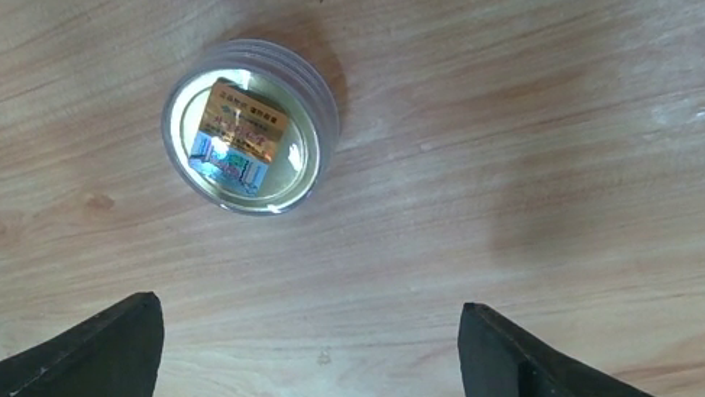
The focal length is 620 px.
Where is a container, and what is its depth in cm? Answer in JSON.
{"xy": [251, 110], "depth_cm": 13.5}
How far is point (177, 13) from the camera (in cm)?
14.1
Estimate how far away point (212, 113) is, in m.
0.14
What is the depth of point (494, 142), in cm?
14.3
